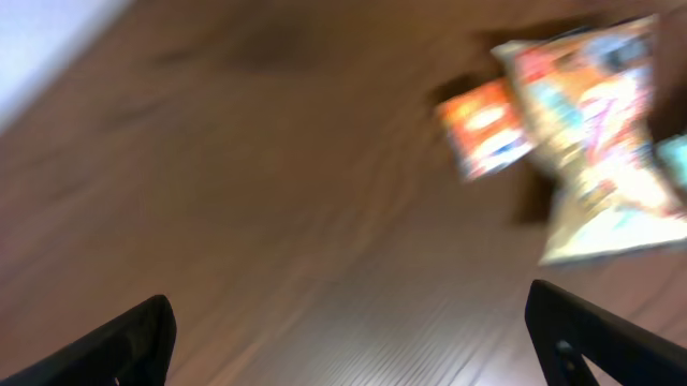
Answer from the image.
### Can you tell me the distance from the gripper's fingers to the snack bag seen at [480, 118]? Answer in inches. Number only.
11

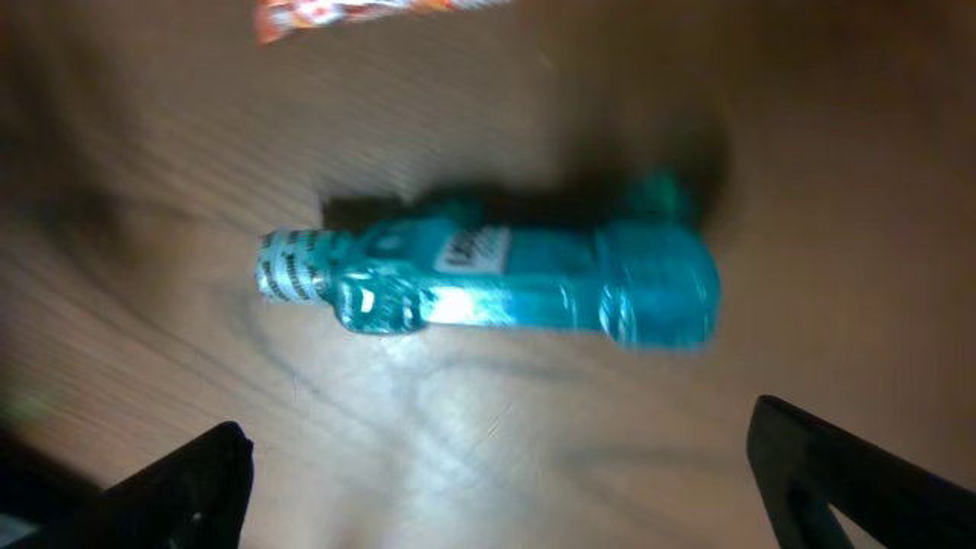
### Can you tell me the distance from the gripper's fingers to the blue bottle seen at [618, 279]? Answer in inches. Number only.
3

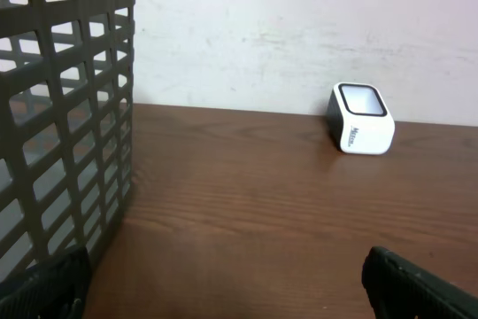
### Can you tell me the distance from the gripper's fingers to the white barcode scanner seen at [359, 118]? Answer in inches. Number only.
18

